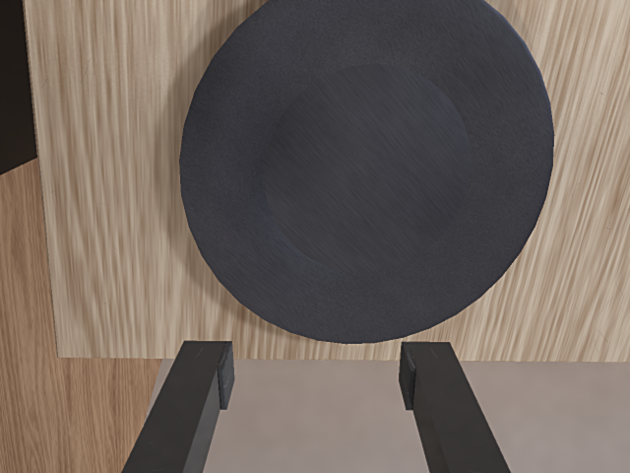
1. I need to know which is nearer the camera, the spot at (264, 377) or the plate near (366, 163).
The plate near (366, 163)
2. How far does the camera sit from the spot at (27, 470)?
135.5 cm
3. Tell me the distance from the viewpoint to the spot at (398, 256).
36.8 cm
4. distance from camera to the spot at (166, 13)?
29.6 cm
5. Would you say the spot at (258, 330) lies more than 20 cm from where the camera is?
Yes
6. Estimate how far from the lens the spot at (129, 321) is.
36.3 cm
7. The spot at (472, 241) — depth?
36.4 cm
